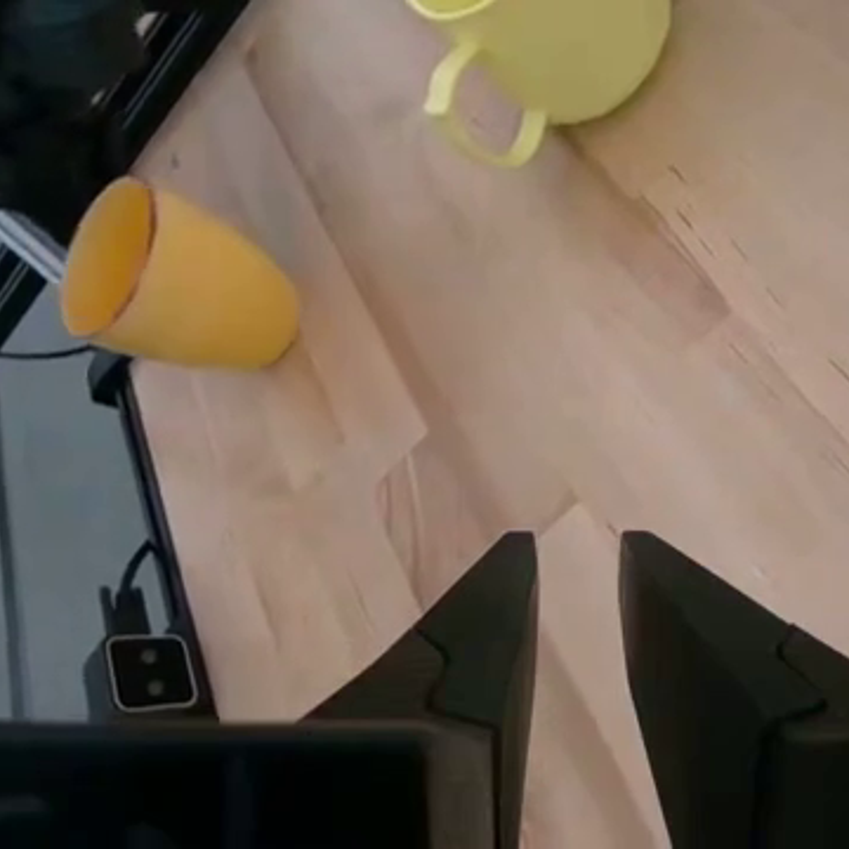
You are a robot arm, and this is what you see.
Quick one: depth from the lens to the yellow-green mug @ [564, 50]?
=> About 30.4 cm
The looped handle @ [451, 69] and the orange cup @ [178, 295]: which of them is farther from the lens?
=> The orange cup
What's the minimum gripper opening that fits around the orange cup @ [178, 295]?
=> About 7.9 cm
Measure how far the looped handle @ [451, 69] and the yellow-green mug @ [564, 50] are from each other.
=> About 4.6 cm
